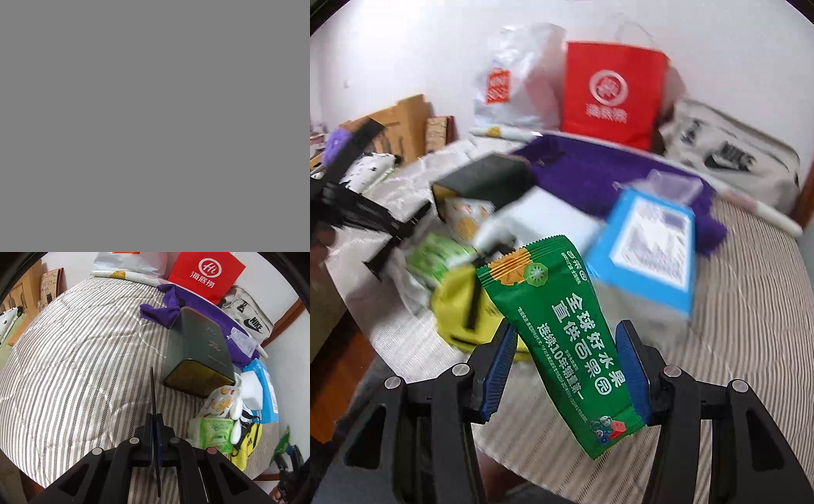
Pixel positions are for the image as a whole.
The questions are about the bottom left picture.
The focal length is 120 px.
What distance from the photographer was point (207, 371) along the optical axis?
0.111 metres

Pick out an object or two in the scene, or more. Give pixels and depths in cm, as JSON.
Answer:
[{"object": "thin dark sheet", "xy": [153, 391], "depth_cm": 14.2}]

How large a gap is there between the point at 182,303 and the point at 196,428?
1.045ft

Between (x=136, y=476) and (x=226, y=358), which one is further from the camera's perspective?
(x=226, y=358)

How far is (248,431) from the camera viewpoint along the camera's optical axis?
0.131m

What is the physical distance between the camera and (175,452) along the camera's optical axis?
0.069 m

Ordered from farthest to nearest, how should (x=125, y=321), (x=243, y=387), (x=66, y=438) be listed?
(x=125, y=321)
(x=243, y=387)
(x=66, y=438)

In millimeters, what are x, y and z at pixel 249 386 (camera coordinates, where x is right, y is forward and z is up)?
(154, 146, 0)

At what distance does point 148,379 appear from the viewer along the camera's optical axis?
0.152m

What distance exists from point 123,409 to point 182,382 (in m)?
0.076

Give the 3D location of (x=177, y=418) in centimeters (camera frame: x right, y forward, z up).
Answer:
(3.0, 14.5, -4.0)

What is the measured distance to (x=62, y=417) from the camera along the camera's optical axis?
101 millimetres

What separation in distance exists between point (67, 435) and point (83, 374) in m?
0.074

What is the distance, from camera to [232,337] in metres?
0.298

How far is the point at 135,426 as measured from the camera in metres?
0.126

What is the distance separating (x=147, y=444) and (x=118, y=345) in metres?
0.137

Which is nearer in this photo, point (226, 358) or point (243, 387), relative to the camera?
point (226, 358)

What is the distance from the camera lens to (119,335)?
6.54 inches
